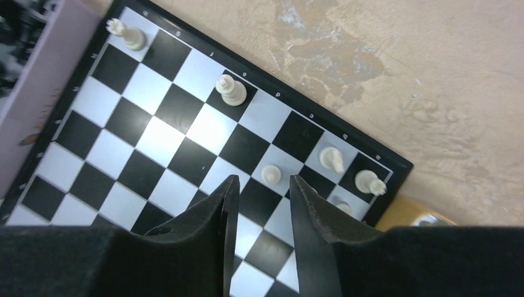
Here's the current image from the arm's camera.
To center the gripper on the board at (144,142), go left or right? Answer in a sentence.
Measured against the claw, the board at (144,142) lies left.

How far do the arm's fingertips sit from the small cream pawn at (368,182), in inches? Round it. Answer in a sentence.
The separation between the fingertips and the small cream pawn at (368,182) measures 4 in.

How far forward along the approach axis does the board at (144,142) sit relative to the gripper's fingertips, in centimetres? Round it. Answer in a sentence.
In the pointing direction, the distance still to close between the jaws and the board at (144,142) is 6 cm.

